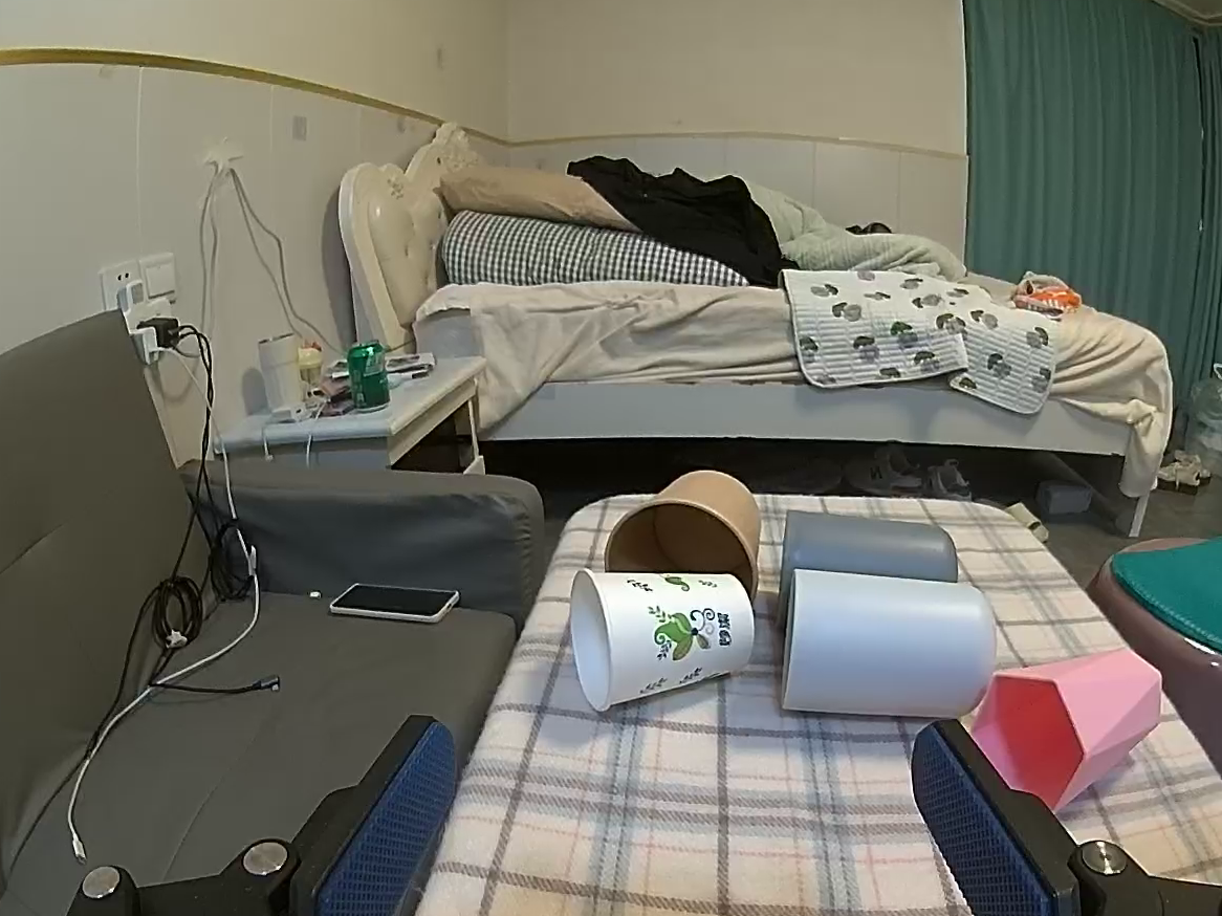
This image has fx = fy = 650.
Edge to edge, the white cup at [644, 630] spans 5.8 centimetres.
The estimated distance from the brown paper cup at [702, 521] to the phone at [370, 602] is 56.2 centimetres.
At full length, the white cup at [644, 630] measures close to 9.5 centimetres.
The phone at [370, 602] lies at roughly 75.4 centimetres from the camera.
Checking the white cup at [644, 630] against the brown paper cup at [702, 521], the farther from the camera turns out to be the brown paper cup.
